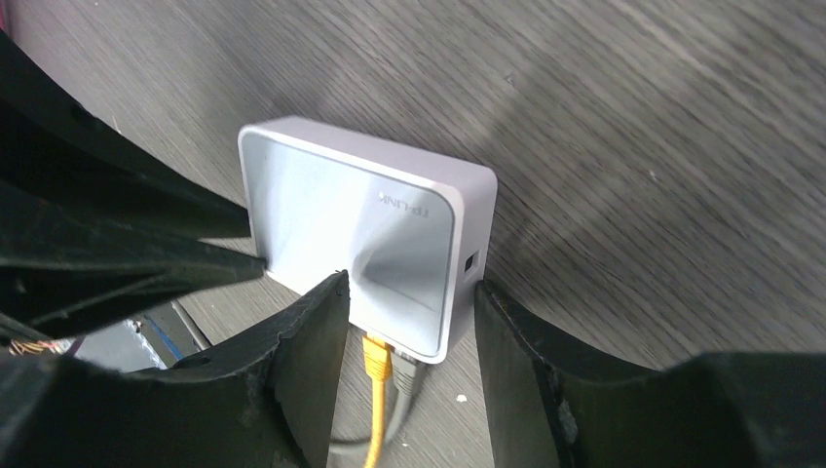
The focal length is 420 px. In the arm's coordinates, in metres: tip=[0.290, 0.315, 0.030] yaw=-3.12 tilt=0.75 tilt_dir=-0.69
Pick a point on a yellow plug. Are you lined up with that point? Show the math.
Yellow plug: at (377, 351)
Where the gripper would land, going straight down: (406, 283)
Gap right in the image: about -0.018 m
Gap up in the image: about -0.040 m
Image right, in the arm's axes = (cos(yaw), sin(yaw)) = (cos(-3.12), sin(-3.12)) = (-1.000, -0.022)
Image up, in the arm's axes = (-sin(yaw), cos(yaw)) = (0.022, -1.000)
Move = gap right * image right + gap up * image up = -0.018 * (-1.000, -0.022) + (-0.040) * (0.022, -1.000) = (0.017, 0.040) m
New position = tip + move = (0.290, 0.315) + (0.017, 0.040) = (0.307, 0.355) m
Length of the move = sqrt(0.017^2 + 0.040^2) = 0.043 m
Lined up (within 0.02 m)? 0.043 >= 0.02, so no
